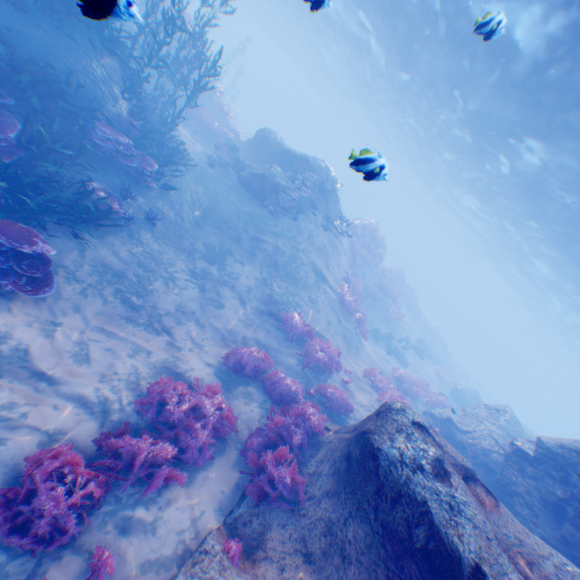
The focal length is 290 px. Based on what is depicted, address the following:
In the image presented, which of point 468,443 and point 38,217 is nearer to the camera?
point 38,217

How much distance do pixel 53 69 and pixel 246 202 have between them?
845cm

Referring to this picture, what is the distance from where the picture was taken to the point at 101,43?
9.20 metres

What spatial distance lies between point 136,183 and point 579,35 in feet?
49.7

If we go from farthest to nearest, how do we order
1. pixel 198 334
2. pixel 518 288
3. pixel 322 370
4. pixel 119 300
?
pixel 518 288 → pixel 322 370 → pixel 198 334 → pixel 119 300

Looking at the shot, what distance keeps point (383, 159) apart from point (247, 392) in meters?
6.80

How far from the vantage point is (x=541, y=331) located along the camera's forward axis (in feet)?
165

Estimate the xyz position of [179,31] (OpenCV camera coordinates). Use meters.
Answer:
(-3.57, -8.40, 9.41)

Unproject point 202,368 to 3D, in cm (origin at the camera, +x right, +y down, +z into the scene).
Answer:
(-246, 221, 816)

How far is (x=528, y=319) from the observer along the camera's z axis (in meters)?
51.9

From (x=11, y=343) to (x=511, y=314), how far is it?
266ft

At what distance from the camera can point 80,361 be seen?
6.36 m

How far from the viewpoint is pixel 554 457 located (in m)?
7.70

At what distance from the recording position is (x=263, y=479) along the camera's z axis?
5.86 m

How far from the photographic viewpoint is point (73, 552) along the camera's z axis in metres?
4.06

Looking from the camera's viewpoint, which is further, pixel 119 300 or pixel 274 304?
pixel 274 304

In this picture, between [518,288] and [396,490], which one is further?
[518,288]

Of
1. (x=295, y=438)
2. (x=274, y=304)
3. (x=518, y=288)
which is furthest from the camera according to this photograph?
(x=518, y=288)

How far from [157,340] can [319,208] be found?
1153 centimetres

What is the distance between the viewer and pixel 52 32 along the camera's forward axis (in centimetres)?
802

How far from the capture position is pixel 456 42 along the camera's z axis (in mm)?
13852

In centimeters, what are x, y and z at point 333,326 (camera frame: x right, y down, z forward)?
(210, 175, 1383)

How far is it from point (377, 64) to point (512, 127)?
13.4 metres
